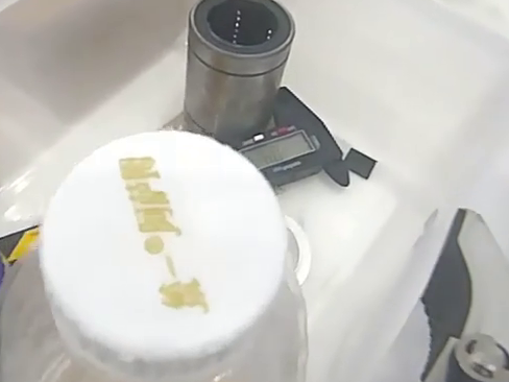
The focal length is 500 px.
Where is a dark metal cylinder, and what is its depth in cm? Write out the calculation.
Pixel: (231, 93)
Opposite edges: (188, 53), (282, 79)
Size in pixels = √((282 - 188)² + (79 - 53)²) = 98 px
Real size ≈ 4.6 cm
Depth = focal length × real size / size in pixels = 500 × 4.6 / 98 = 23.5 cm
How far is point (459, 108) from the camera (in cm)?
23.1
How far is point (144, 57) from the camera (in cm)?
30.6
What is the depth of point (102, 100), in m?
0.296
